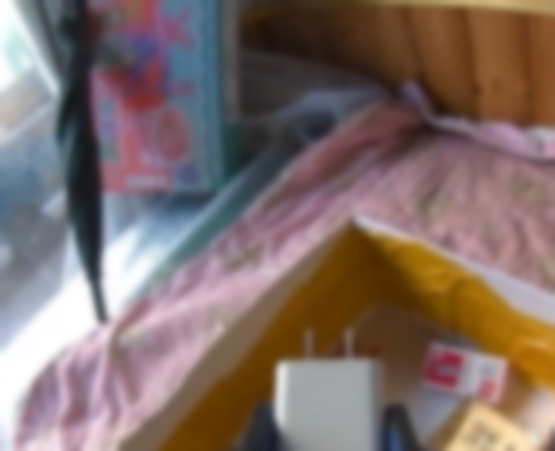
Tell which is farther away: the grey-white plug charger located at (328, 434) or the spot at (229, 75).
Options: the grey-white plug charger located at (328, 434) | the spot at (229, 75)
the spot at (229, 75)
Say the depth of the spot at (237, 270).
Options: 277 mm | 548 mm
548 mm
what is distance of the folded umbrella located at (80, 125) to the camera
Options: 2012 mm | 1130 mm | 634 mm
634 mm
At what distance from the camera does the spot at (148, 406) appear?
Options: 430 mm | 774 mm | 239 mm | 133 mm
430 mm
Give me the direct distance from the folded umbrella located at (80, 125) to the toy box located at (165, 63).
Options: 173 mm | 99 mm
173 mm
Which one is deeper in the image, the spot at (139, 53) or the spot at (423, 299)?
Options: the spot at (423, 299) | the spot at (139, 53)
the spot at (139, 53)
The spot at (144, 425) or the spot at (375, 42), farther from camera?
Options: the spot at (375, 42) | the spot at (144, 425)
the spot at (375, 42)
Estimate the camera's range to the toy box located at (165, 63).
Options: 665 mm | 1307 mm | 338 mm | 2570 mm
665 mm
